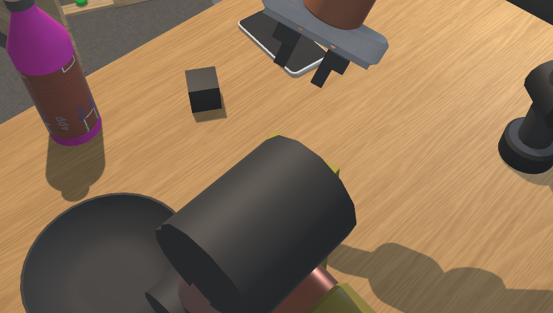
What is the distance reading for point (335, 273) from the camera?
0.63 meters

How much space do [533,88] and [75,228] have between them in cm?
54.0

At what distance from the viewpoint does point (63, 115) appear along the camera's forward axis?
69.6cm

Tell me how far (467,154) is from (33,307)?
53.5 cm

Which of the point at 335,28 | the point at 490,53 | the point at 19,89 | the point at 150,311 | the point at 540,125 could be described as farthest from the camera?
the point at 19,89

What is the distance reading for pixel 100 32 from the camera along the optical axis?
1957 mm

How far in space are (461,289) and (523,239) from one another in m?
0.10

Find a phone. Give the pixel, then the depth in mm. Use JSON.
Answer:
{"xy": [262, 38], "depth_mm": 853}

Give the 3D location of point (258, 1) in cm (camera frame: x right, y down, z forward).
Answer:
(-3.0, -25.2, 91.9)

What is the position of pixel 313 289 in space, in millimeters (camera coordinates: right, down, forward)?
(22, 78, 331)

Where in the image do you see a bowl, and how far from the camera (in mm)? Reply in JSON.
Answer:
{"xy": [97, 261], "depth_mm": 638}

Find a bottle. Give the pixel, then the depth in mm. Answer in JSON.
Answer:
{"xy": [50, 70], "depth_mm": 639}

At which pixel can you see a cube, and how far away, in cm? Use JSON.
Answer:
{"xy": [203, 89], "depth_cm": 74.5}

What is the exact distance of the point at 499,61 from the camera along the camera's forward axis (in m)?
0.83

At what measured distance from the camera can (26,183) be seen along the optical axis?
0.71 m

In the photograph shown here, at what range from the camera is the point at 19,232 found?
0.67 meters

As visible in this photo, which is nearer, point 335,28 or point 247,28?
point 335,28

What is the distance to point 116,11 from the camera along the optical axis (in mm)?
2023

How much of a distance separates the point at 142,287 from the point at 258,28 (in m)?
0.44

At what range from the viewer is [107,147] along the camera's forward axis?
74.1 centimetres

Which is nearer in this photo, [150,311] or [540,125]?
[150,311]
